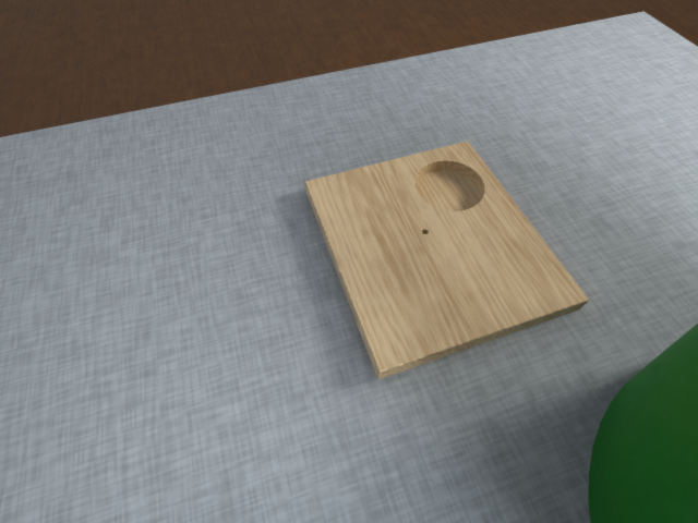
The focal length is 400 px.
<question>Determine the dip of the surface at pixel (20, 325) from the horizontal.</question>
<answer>0 deg</answer>
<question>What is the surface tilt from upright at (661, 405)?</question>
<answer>6 deg</answer>
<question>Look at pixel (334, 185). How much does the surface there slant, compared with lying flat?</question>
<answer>0 deg</answer>
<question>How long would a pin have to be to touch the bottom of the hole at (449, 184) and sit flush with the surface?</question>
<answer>0.010 m</answer>
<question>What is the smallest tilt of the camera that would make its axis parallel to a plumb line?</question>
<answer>34 deg</answer>
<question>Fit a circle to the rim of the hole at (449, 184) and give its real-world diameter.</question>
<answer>0.050 m</answer>
